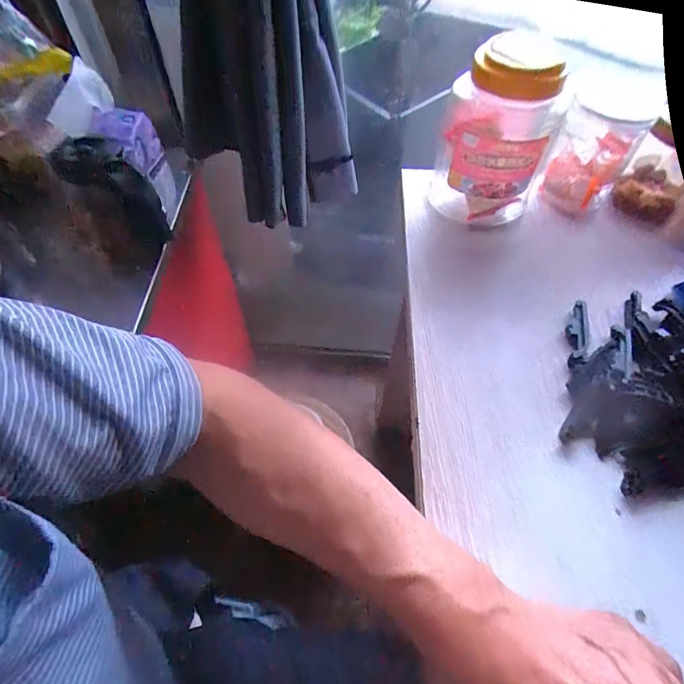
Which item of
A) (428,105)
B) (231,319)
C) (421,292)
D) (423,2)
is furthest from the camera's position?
(231,319)

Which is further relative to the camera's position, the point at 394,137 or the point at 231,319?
the point at 231,319

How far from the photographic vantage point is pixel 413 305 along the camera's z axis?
417 millimetres

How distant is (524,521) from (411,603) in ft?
0.41

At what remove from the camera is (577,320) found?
1.304 ft

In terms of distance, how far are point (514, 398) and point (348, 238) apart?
34.66 inches

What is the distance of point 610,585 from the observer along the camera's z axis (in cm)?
28.4

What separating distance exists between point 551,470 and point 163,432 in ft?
0.94

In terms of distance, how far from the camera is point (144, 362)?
9.69 inches

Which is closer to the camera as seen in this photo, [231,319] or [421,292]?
[421,292]

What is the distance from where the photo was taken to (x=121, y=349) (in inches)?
9.46

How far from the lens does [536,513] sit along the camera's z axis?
31.4cm

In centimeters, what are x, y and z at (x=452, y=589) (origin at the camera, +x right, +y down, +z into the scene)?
(6.2, 13.9, 23.5)

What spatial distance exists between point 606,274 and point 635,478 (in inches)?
8.82

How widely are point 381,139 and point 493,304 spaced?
68.6 centimetres

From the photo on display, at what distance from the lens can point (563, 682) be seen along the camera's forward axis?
204 mm

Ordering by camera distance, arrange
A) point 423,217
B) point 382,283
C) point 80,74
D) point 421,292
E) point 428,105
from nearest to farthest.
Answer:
point 421,292 < point 423,217 < point 80,74 < point 428,105 < point 382,283

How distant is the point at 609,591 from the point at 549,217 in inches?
15.09

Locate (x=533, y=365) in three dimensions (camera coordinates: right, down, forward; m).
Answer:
(0.178, 0.022, 0.388)

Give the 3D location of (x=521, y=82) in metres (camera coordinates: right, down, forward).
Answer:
(0.163, -0.236, 0.379)

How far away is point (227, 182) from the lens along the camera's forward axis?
0.84m

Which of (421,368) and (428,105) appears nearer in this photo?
(421,368)

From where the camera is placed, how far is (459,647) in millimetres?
225
